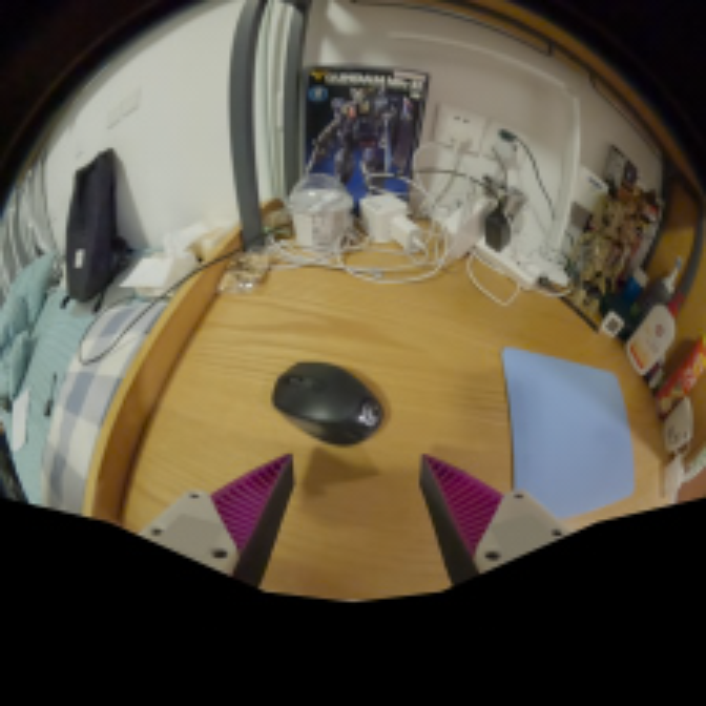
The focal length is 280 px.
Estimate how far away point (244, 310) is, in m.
0.322
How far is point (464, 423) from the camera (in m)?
0.248
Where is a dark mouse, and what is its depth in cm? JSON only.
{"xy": [326, 401], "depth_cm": 22.0}
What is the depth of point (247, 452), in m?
0.221
